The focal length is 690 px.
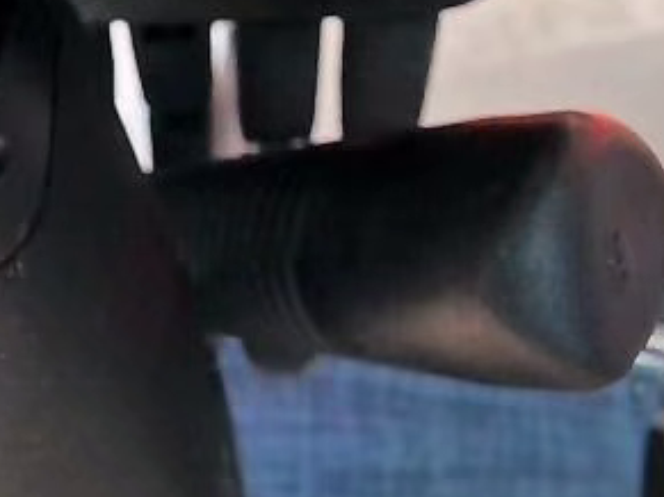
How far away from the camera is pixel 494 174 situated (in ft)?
0.266

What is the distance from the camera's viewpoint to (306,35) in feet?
0.395

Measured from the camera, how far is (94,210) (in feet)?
0.194

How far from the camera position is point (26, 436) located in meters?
0.062

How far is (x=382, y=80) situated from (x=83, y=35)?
0.067 metres

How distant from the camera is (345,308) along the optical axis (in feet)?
0.285

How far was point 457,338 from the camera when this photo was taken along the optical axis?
0.083 metres

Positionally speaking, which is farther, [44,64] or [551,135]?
[551,135]

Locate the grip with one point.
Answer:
(416,247)

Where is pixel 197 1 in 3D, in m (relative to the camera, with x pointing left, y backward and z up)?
(0.017, -0.083, 0.031)

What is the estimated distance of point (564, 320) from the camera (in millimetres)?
82

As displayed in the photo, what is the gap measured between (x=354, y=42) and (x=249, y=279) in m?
0.048

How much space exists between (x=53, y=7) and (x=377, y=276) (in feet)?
0.155

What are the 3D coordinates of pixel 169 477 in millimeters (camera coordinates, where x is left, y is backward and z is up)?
(17, -72, -25)

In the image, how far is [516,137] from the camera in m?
0.083

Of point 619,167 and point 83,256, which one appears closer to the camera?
point 83,256
